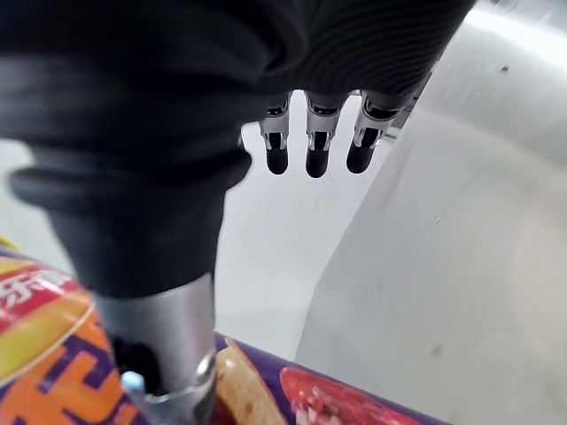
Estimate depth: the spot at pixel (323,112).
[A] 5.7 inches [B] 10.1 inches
A
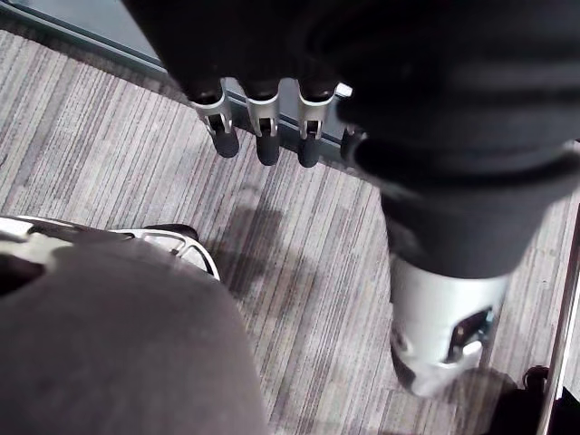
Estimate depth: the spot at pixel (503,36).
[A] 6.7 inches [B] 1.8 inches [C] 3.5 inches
B
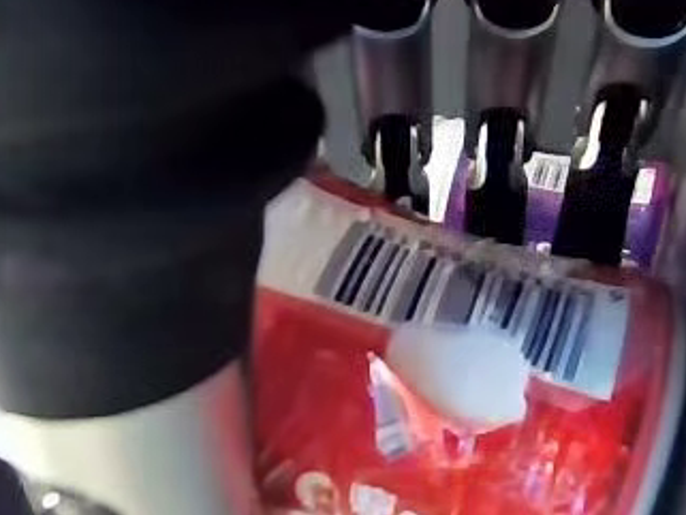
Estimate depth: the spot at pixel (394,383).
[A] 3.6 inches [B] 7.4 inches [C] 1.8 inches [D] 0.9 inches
A
